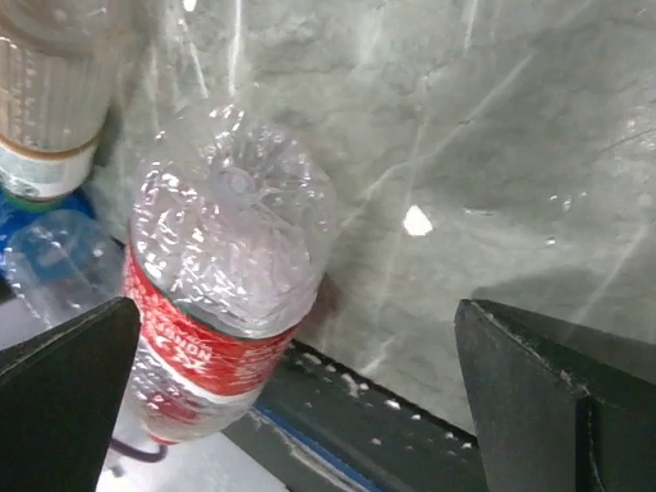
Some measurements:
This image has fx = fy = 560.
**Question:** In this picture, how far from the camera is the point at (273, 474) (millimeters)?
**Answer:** 323 millimeters

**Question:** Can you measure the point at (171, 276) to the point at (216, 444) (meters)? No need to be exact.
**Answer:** 0.25 meters

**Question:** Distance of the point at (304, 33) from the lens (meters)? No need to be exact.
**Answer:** 0.15 meters

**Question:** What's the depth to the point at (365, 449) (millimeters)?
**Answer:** 232 millimeters

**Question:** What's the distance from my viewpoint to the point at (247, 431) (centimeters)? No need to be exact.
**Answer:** 32 centimeters

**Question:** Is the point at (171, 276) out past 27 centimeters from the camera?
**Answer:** no

